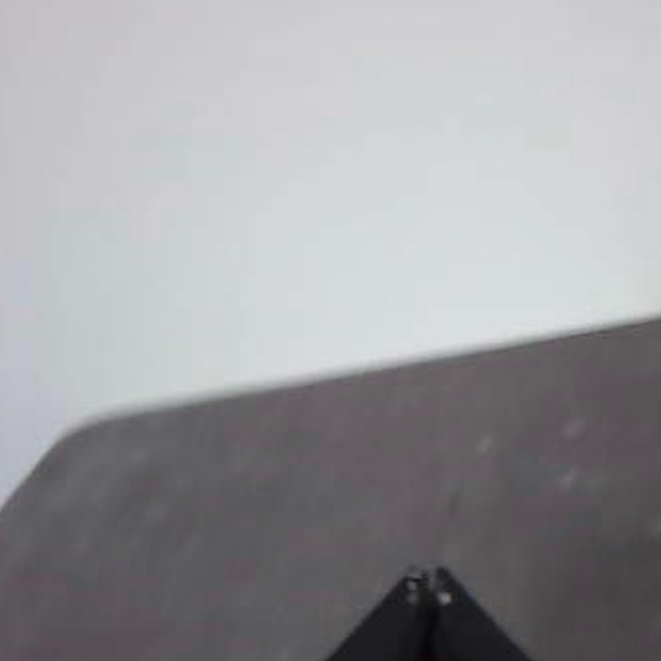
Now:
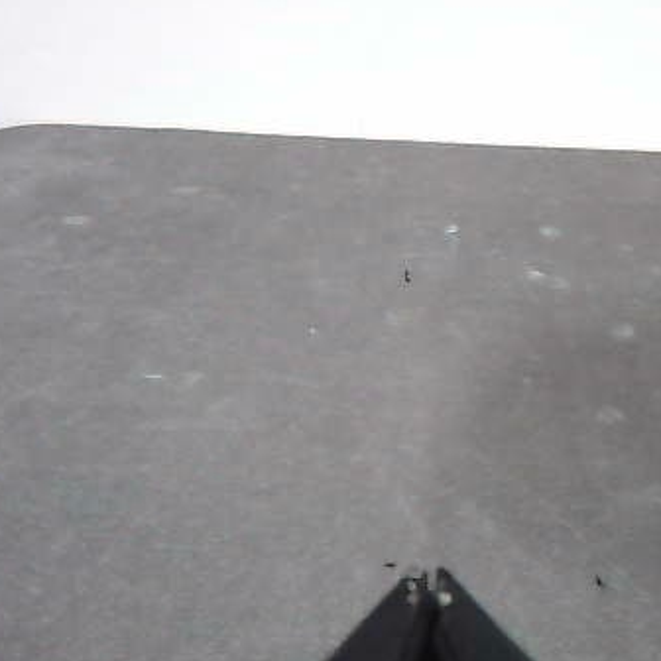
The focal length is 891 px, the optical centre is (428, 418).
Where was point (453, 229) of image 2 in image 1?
[486, 446]
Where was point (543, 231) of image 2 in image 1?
[569, 429]
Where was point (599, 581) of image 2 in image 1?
out of view
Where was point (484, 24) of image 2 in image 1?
[477, 246]
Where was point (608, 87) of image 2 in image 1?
[600, 273]
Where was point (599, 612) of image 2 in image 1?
out of view
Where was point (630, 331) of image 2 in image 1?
out of view
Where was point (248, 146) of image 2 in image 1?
[290, 395]
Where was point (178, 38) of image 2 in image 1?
[214, 318]
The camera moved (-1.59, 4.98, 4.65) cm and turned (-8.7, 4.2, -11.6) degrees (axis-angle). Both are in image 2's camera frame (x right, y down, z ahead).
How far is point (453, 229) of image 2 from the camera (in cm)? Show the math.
Match in image 1: (486, 446)
Lens distortion: small
Without the rotation = (486, 446) rotated by (8.7, -4.2, 11.6) degrees = (428, 316)
Parallax in y = 316 − 229 = 87 px
Pixels from centre = 316 − 418 = -102 px
Depth = (focal length × move down − pixels from centre × move ahead) ÷ parallax = (891 × 4.98 − (-102) × 4.65) ÷ 87 = (4437.18 − (-474.3)) ÷ 87 = 4911.48 ÷ 87 = 56.5 cm
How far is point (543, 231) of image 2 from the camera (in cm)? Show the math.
Match in image 1: (569, 429)
Lens distortion: small
Without the rotation = (569, 429) rotated by (8.7, -4.2, 11.6) degrees = (512, 316)
Parallax in y = 316 − 231 = 85 px
Pixels from centre = 316 − 418 = -102 px
Depth = (focal length × move down − pixels from centre × move ahead) ÷ parallax = (891 × 4.98 − (-102) × 4.65) ÷ 85 = (4437.18 − (-474.3)) ÷ 85 = 4911.48 ÷ 85 = 57.8 cm
